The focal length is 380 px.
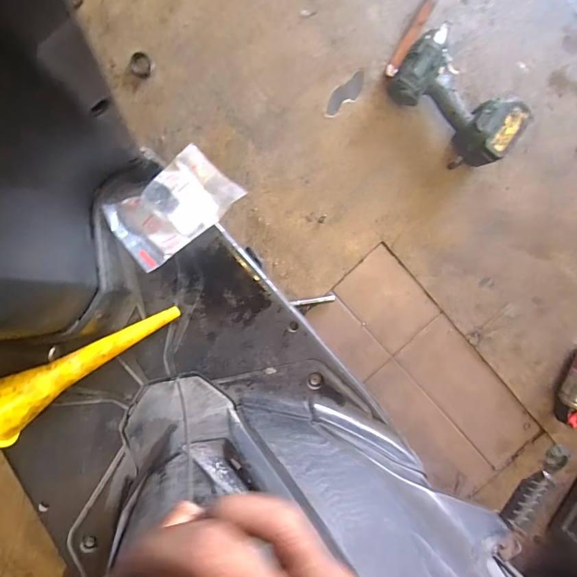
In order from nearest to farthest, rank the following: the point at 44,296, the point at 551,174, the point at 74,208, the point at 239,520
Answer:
the point at 239,520 < the point at 44,296 < the point at 74,208 < the point at 551,174

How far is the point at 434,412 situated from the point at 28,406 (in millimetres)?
757

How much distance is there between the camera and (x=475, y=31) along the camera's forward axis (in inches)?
29.73

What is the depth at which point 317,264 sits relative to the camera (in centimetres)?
76.5

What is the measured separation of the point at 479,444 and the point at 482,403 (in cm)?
10.2

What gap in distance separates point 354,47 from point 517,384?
79.1 centimetres

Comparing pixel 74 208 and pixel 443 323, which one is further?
pixel 443 323

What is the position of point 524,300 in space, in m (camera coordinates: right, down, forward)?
(0.522, 0.027, 0.846)

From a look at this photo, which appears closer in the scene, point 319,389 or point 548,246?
point 319,389

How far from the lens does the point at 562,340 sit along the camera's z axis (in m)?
0.873

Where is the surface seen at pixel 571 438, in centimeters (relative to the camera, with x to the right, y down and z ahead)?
(68.9, 36.7, 93.2)

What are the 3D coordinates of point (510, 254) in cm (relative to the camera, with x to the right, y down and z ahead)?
(48.6, -7.4, 83.6)

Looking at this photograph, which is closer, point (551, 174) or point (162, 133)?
point (162, 133)

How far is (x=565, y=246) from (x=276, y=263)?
65.0cm

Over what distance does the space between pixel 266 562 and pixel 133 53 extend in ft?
2.555

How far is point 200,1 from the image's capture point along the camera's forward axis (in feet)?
2.201

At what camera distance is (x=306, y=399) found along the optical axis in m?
0.468

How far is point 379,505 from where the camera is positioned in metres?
0.358

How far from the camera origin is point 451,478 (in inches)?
34.77

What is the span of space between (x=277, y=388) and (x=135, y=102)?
0.565 metres

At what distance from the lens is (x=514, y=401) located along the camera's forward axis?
0.870m

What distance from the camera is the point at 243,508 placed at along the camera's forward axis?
134mm

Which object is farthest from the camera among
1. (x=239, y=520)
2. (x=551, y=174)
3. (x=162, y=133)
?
(x=551, y=174)
